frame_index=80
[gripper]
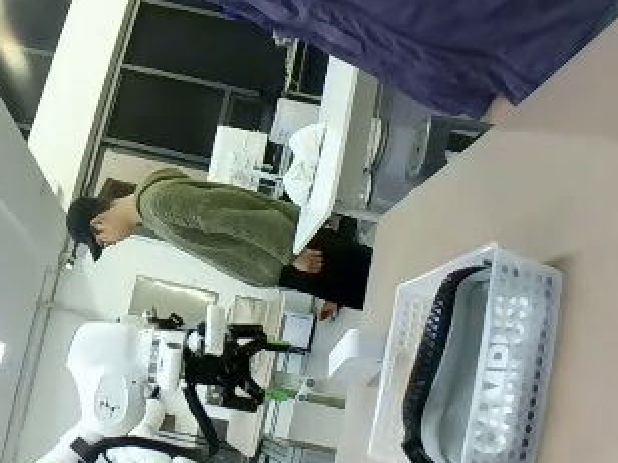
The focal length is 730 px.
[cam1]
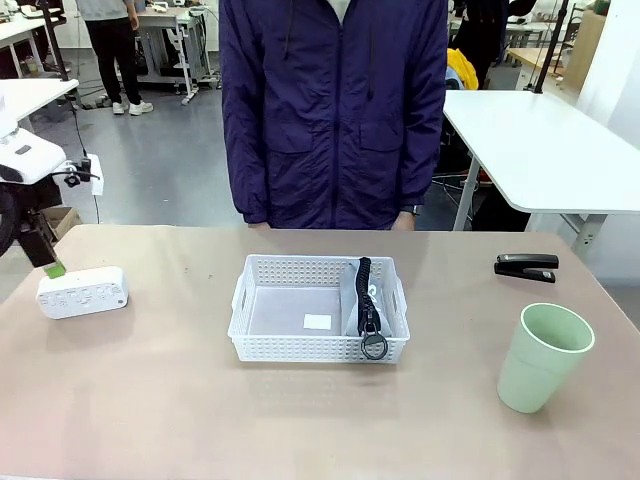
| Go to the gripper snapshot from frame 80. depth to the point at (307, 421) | 10.1 feet |
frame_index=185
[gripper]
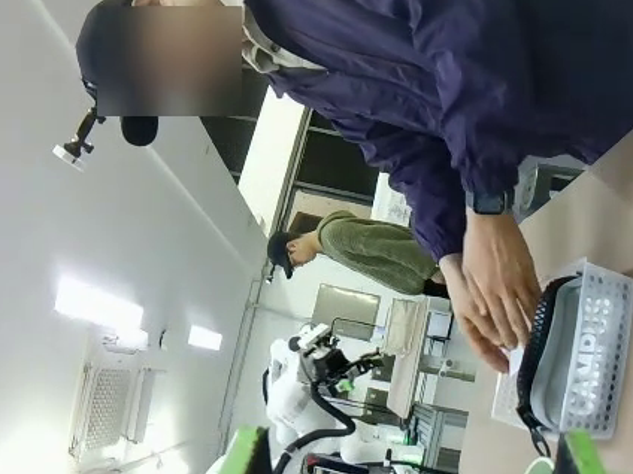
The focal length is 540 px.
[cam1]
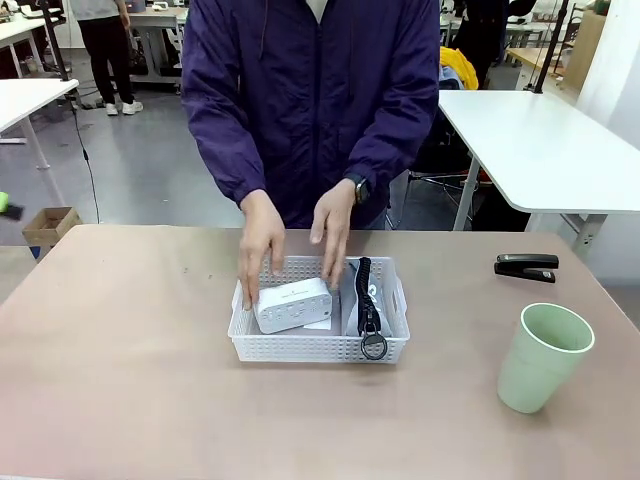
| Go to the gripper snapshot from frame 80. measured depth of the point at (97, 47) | 17.0 feet |
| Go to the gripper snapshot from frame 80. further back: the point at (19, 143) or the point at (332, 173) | The point at (19, 143) |
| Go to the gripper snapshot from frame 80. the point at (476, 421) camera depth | 2.0 feet |
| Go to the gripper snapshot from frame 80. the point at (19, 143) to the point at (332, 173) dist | 10.2 feet |
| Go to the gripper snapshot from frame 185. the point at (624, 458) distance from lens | 1.6 feet |
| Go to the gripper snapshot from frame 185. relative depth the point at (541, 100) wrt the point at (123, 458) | -8.5 feet |
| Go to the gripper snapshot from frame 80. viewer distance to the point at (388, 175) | 11.1 feet |
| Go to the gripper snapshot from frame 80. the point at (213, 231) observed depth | 8.3 feet |
